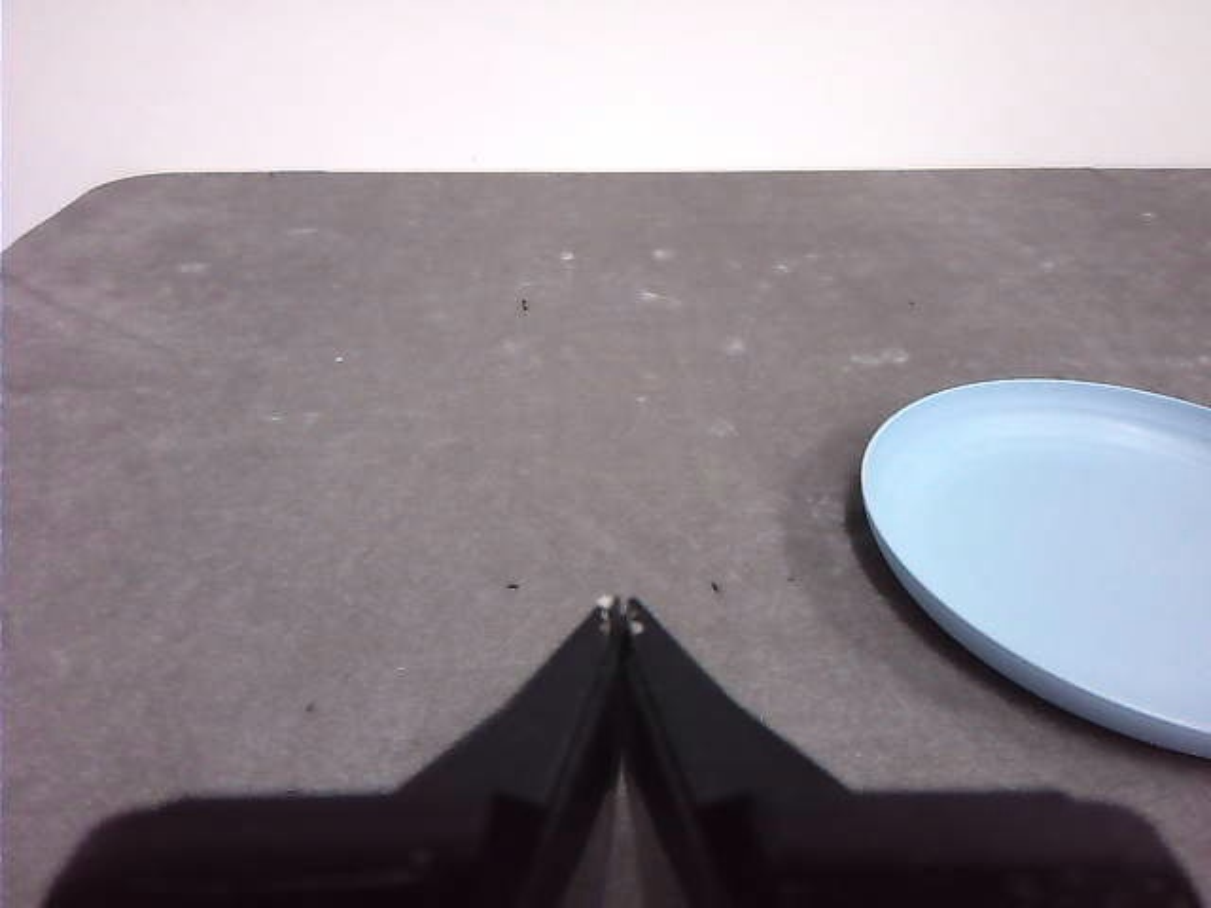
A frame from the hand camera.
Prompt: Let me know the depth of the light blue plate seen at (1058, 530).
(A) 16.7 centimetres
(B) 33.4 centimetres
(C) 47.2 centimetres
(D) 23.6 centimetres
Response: (B) 33.4 centimetres

